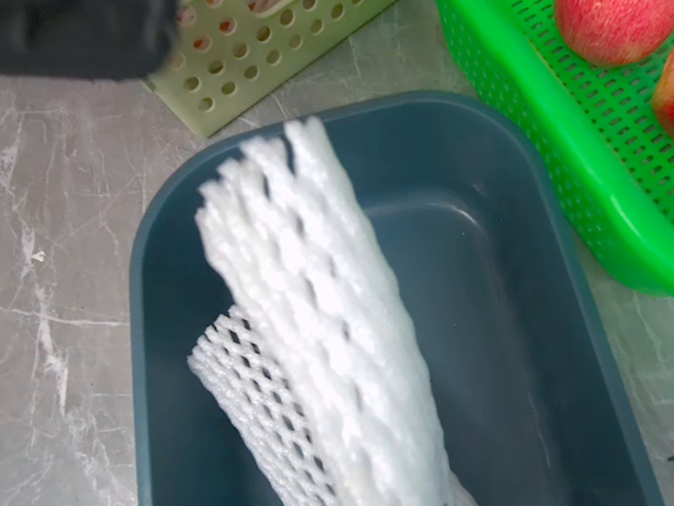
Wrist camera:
Could you estimate how far the spot at pixel (138, 210) is from the camera?
Answer:
27.7 cm or so.
Tell me: the spot at pixel (531, 94) or the spot at pixel (486, 116), which is nearer the camera?
Answer:
Looks like the spot at pixel (531, 94).
Not the pixel distance, the real one: how far is the spot at pixel (492, 18) from the spot at pixel (170, 238)?
Answer:
Straight line: 14.7 cm.
The spot at pixel (239, 364) or the spot at pixel (496, 282): which one is farther away from the camera?
Answer:
The spot at pixel (496, 282) is the farther one.
